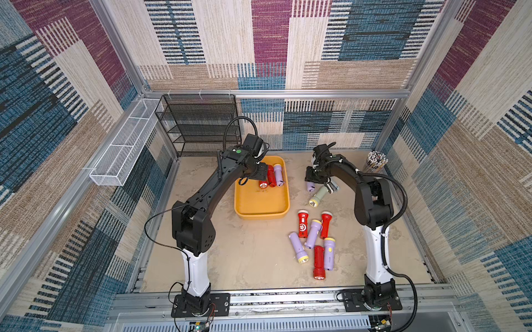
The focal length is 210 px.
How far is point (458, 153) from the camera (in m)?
0.726
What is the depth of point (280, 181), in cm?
104.9
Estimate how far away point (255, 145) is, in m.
0.703
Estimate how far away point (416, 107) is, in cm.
92.9
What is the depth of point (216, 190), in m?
0.546
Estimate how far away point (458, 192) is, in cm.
72.9
